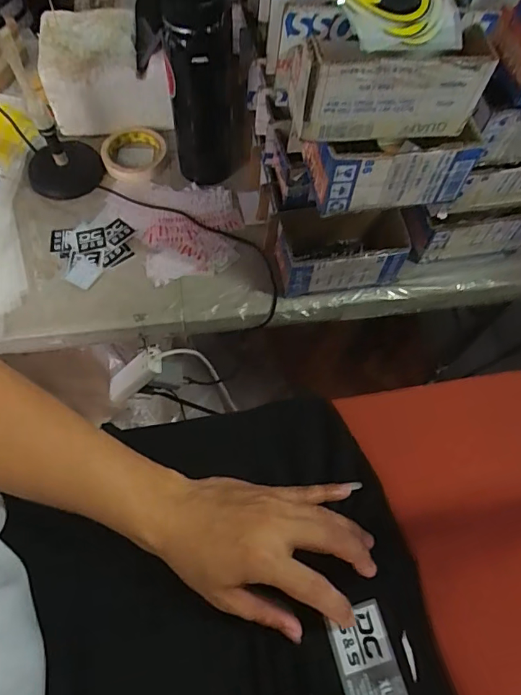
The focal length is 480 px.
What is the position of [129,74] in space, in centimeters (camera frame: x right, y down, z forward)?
(-19.3, -40.1, 70.0)

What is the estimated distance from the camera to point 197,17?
50.4 cm

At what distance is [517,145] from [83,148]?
0.61m

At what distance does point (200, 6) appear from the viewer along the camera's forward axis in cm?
49.2

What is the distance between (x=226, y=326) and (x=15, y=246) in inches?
12.36

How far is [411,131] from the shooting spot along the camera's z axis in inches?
16.93

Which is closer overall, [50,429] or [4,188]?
[50,429]

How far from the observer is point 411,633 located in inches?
13.92

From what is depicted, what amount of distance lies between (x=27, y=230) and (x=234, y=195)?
0.30 metres

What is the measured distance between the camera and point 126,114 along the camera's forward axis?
0.74 m

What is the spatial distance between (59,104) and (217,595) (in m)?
0.74

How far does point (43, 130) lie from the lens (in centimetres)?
66.2

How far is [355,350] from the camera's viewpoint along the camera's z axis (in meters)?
1.32

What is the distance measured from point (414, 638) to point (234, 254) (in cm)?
49.9

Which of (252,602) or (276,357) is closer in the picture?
(252,602)

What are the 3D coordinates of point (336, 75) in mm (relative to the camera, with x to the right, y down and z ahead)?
(59, -210, 368)

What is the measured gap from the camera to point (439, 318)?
4.055 feet

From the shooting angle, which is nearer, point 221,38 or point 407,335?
point 221,38

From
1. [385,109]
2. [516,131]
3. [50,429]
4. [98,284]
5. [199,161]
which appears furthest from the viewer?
[199,161]

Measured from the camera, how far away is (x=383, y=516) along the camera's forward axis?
1.262 ft

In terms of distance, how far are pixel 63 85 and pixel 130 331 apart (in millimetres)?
390

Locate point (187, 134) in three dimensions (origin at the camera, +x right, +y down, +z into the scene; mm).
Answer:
(-119, -345, 773)

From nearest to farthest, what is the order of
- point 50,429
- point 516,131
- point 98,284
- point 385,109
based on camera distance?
point 50,429
point 385,109
point 516,131
point 98,284
